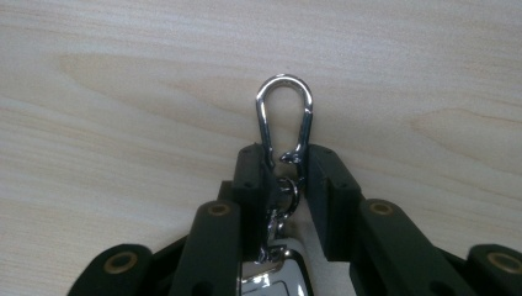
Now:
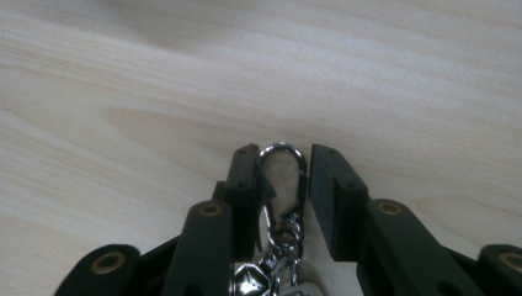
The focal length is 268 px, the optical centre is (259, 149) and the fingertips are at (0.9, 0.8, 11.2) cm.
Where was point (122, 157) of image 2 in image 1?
[82, 110]
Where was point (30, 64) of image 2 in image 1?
out of view
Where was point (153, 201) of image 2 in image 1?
[124, 156]
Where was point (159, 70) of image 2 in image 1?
[108, 5]
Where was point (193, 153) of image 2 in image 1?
[162, 96]
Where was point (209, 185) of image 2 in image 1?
[184, 129]
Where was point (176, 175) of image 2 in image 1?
[146, 124]
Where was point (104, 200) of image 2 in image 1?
[68, 161]
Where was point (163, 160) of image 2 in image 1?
[128, 108]
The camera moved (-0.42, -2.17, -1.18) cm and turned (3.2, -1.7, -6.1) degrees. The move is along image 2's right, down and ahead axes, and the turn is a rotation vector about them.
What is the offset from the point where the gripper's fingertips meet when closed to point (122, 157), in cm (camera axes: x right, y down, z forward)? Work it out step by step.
Match in image 1: (82, 110)
Lens distortion: small
Corrected for the turn = (82, 110) rotated by (-3.2, 1.7, 6.1) degrees = (99, 108)
Shift in y = 108 - 157 = -49 px
Pixels from centre = 108 - 149 = -41 px
Depth = (focal length × move down - pixels from centre × move ahead) / shift = (268 × (-2.17) - (-41) × (-1.18)) / (-49) = (-581.56 - 48.38) / (-49) = -629.94 / (-49) = 12.9 cm
Right of the camera = (x - centre x) × depth / focal length = (122 - 259) × 12.9 / 268 = -6.6 cm
Down from the camera = (y - centre y) × depth / focal length = (157 - 149) × 12.9 / 268 = 0.4 cm
From the fingertips = (right, down, depth) - fingertips = (-6.6, 0.4, 12.9) - (0.9, 0.8, 11.2) = (-7.5, -0.4, 1.7) cm
Would closing now pinch that exact spot? no
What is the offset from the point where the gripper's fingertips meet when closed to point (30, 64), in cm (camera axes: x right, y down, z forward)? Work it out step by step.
Match in image 1: out of view, so can't triangulate
Depth by eye ≈ 12.9 cm
Right of the camera ≈ -11.2 cm
Down from the camera ≈ -4.1 cm
From the fingertips = (right, down, depth) - fingertips = (-11.2, -4.1, 12.9) - (0.9, 0.8, 11.2) = (-12.1, -4.9, 1.7) cm
Would closing now pinch that exact spot? no
